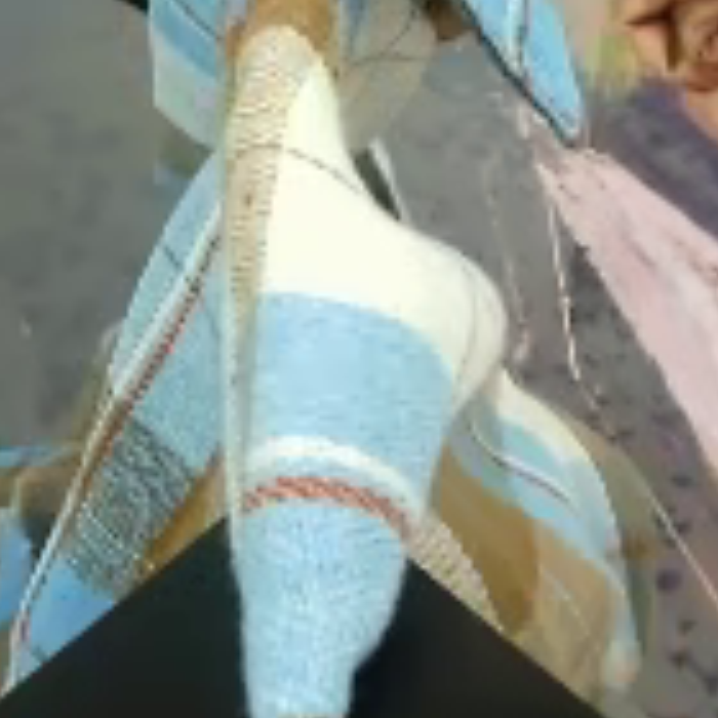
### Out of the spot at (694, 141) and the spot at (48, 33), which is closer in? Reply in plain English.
The spot at (694, 141) is nearer the lens.

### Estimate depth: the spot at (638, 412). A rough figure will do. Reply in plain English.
That's 54 cm.

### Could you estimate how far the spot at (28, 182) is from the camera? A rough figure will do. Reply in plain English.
The depth is 68 cm.

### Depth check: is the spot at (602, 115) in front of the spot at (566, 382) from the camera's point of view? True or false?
False.

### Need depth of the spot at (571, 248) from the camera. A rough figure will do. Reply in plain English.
It's about 62 cm away.

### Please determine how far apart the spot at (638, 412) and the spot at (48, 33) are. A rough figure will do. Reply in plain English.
Roughly 47 cm.

